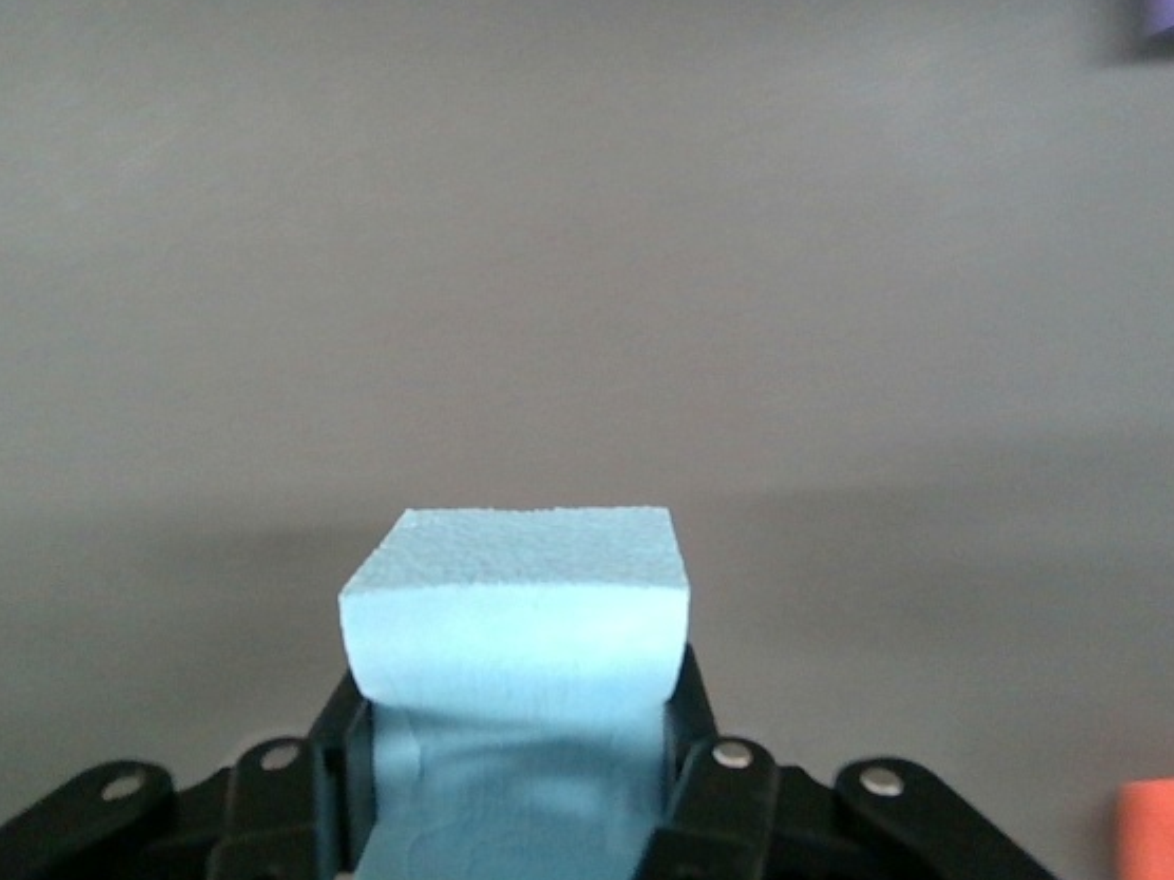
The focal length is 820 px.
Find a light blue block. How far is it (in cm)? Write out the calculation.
Pixel: (512, 638)
Opposite edges: (374, 710), (661, 710)
Size in the image = 661 − 374 = 287 px
Actual size ≈ 4.7 cm
Depth = focal length × actual size / size in the image = 820 × 4.7 / 287 = 13.4 cm
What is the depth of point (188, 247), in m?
0.359
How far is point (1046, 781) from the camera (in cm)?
40.2
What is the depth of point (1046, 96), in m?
0.352
